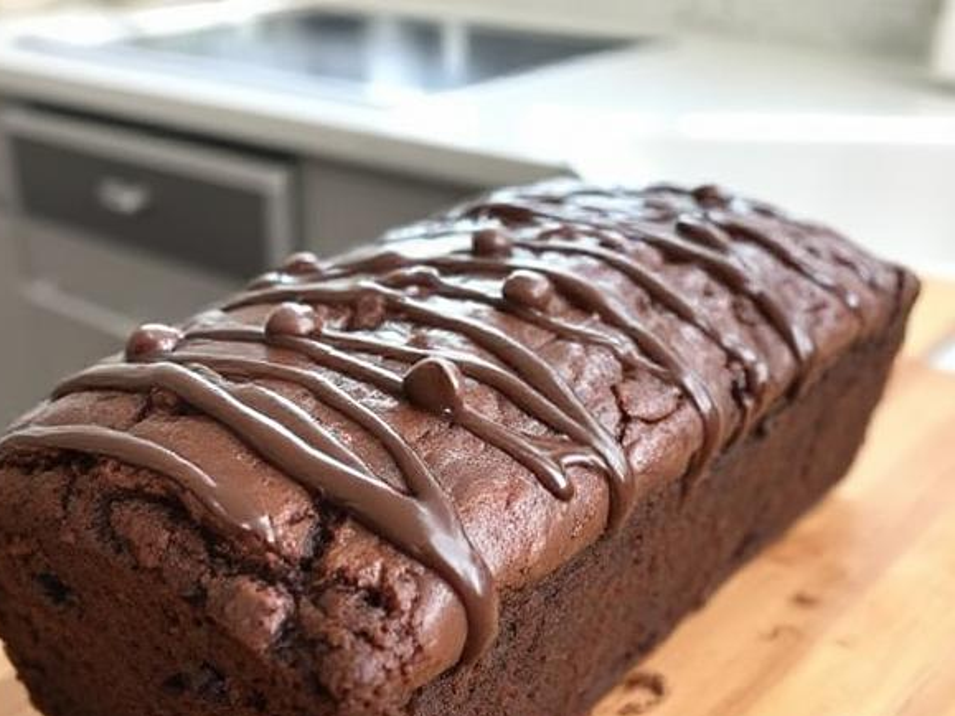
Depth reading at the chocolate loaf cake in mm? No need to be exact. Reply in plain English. The picture puts the chocolate loaf cake at a depth of 360mm.
